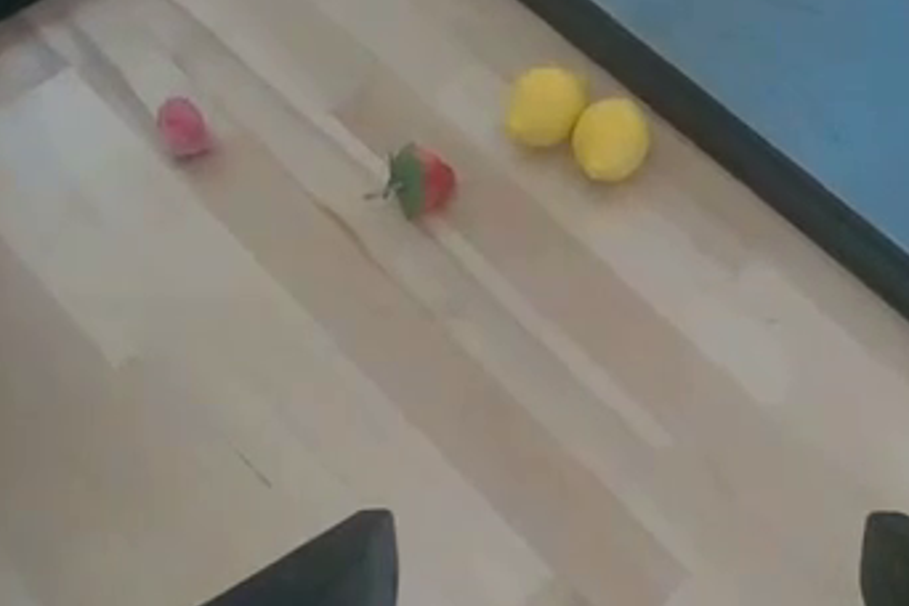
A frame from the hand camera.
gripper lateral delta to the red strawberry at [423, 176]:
3.6 inches to the left
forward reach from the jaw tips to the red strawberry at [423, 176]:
15.7 inches
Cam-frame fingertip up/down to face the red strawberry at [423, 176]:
up
